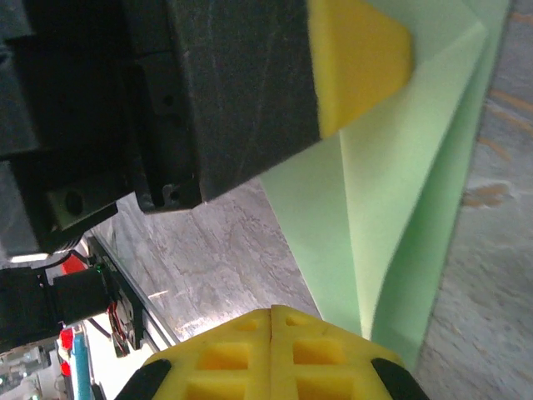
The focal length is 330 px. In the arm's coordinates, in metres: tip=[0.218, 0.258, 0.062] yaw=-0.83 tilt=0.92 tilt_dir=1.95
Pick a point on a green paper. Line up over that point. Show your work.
Green paper: at (345, 210)
Where the gripper would land: (368, 278)
Error right in the image ≈ -0.010 m
Error up in the image ≈ 0.026 m
Image right, in the arm's axes = (cos(yaw), sin(yaw)) = (cos(-0.83), sin(-0.83)) = (0.675, -0.738)
Image up, in the arm's axes = (-sin(yaw), cos(yaw)) = (0.738, 0.675)
Move = error right × image right + error up × image up = -0.010 × (0.675, -0.738) + 0.026 × (0.738, 0.675) = (0.012, 0.025) m
Target = tip + move = (0.218, 0.258) + (0.012, 0.025) = (0.230, 0.283) m
Distance to move = √(0.012² + 0.025²) = 0.028 m
Already lined up (within 0.02 m)? 0.028 ≥ 0.02, so no
